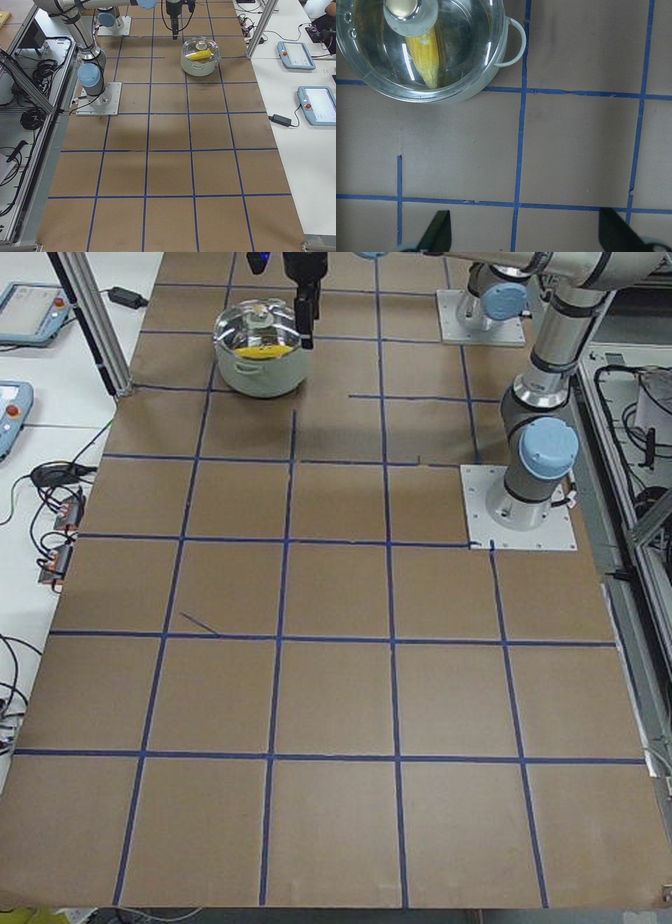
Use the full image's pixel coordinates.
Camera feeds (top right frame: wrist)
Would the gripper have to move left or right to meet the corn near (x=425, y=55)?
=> To center on the corn near (x=425, y=55), the arm must translate left.
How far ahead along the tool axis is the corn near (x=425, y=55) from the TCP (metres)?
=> The remaining forward travel before the fingers are even with the corn near (x=425, y=55) is 0.25 m.
